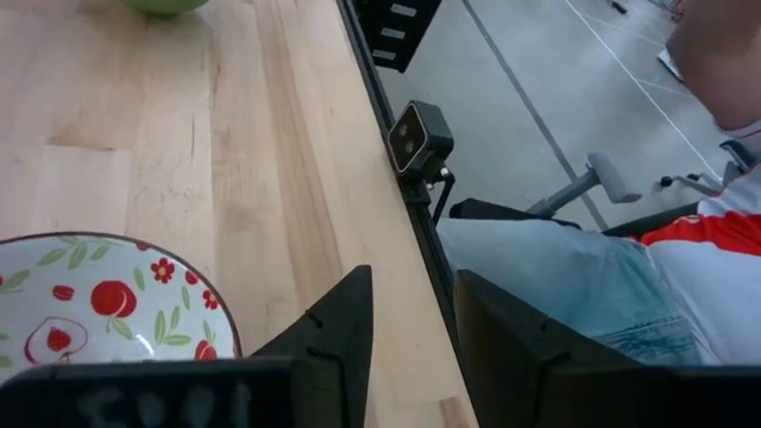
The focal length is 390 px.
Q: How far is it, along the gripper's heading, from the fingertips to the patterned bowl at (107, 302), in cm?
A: 4.8
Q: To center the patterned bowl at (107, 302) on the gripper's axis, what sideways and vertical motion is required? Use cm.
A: 13.2 to the left and 3.7 down
